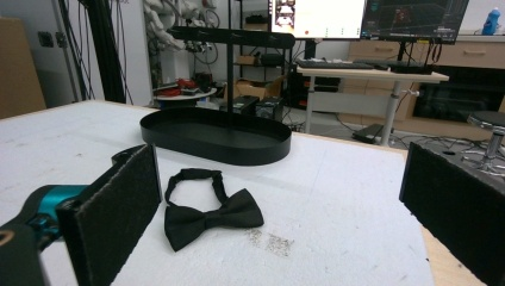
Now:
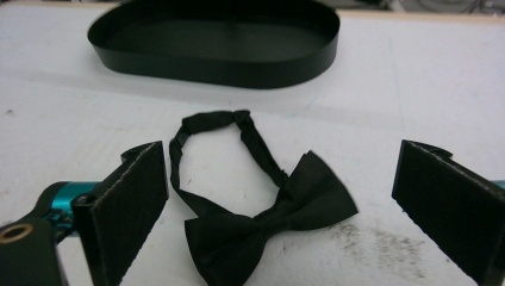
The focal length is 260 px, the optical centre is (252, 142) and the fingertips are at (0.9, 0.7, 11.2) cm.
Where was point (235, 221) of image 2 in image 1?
[192, 211]
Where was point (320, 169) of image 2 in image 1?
[248, 198]
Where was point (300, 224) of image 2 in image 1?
[228, 221]
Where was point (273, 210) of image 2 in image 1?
[215, 211]
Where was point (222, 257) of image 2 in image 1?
[180, 229]
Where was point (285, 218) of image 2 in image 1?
[220, 215]
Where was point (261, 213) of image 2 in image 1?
[208, 211]
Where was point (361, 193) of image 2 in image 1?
[271, 218]
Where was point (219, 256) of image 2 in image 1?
[179, 228]
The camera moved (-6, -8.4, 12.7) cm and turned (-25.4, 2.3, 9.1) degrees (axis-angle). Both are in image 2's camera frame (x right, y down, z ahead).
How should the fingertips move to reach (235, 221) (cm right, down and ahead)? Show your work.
Same point in image 1: (192, 211)
Lens distortion: small
With the camera's turn undone = (192, 211) rotated by (25.4, -2.3, -9.1) degrees = (185, 104)
Parallax in y = 104 - 221 = -117 px
Pixels from centre = 104 - 142 = -38 px
Depth = (focal length * move down - pixels from centre * move ahead) / parallax = (260 * (-8.4) - (-38) * 12.7) / (-117) = (-2184 - (-482.6)) / (-117) = -1701.4 / (-117) = 14.5 cm
Right of the camera = (x - centre x) * depth / focal length = (235 - 252) * 14.5 / 260 = -0.9 cm
Down from the camera = (y - centre y) * depth / focal length = (221 - 142) * 14.5 / 260 = 4.4 cm
From the fingertips = (right, down, depth) - fingertips = (-0.9, 4.4, 14.5) - (0.9, 0.7, 11.2) = (-1.8, 3.7, 3.3) cm
Between the fingers? no
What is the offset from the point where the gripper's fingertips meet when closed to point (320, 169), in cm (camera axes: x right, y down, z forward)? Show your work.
Same point in image 1: (248, 198)
Lens distortion: small
With the camera's turn undone = (248, 198) rotated by (25.4, -2.3, -9.1) degrees = (237, 82)
Parallax in y = 82 - 169 = -87 px
Pixels from centre = 82 - 142 = -60 px
Depth = (focal length * move down - pixels from centre * move ahead) / parallax = (260 * (-8.4) - (-60) * 12.7) / (-87) = (-2184 - (-762)) / (-87) = -1422 / (-87) = 16.3 cm
Right of the camera = (x - centre x) * depth / focal length = (320 - 252) * 16.3 / 260 = 4.3 cm
Down from the camera = (y - centre y) * depth / focal length = (169 - 142) * 16.3 / 260 = 1.7 cm
From the fingertips = (right, down, depth) - fingertips = (4.3, 1.7, 16.3) - (0.9, 0.7, 11.2) = (3.4, 1.0, 5.1) cm
Between the fingers? no
